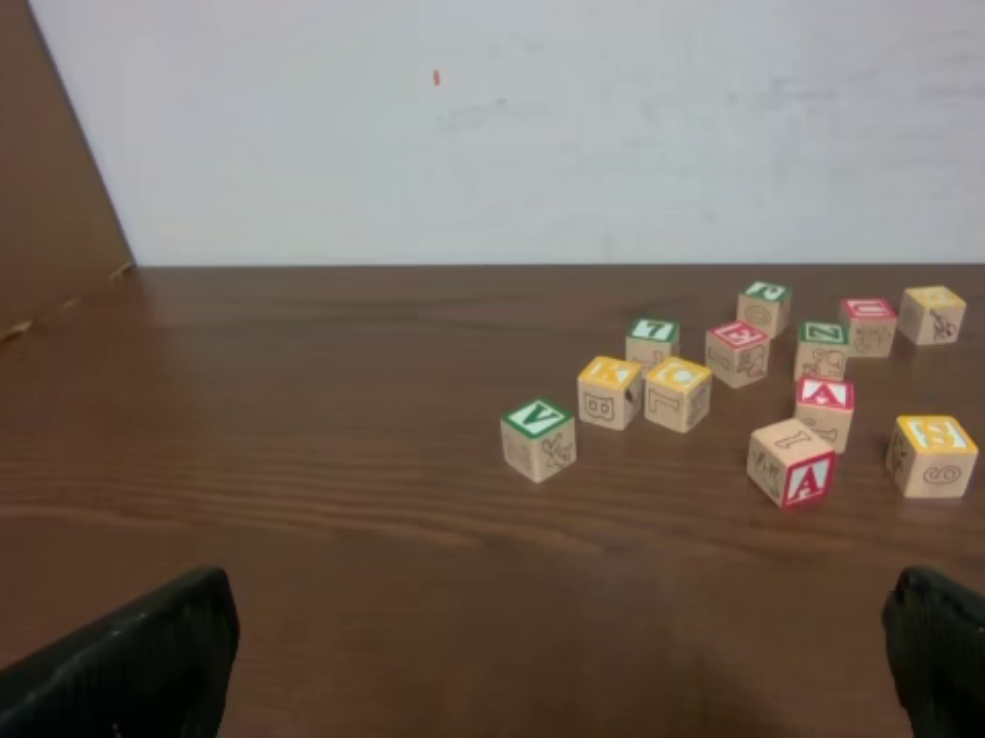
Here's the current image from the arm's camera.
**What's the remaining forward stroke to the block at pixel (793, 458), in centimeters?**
The block at pixel (793, 458): 20.1cm.

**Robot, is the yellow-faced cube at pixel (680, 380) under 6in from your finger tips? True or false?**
false

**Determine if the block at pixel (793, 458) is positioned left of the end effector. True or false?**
false

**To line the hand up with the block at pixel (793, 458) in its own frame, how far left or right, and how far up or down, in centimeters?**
It's 11.6cm to the right and 10.8cm down.

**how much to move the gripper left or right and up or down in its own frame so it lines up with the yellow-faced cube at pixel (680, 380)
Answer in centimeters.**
It's 7.3cm to the right and 10.3cm down.

